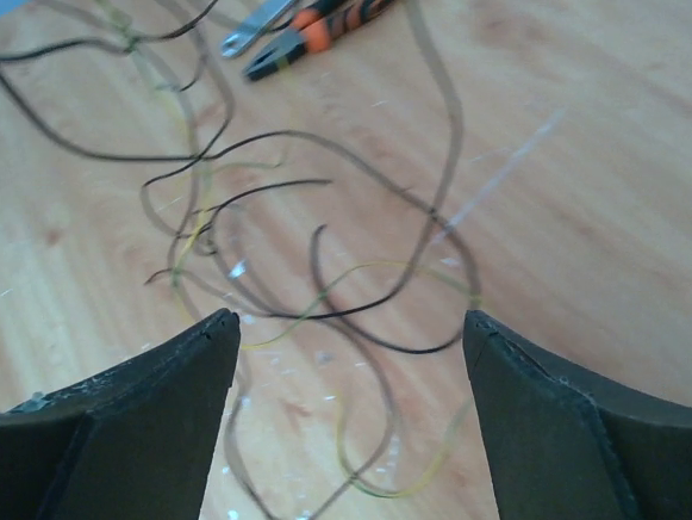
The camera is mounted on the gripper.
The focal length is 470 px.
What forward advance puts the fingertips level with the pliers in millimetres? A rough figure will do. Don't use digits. three hundred sixty-six millimetres
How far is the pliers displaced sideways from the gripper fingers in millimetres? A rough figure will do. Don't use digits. left: thirty-two millimetres
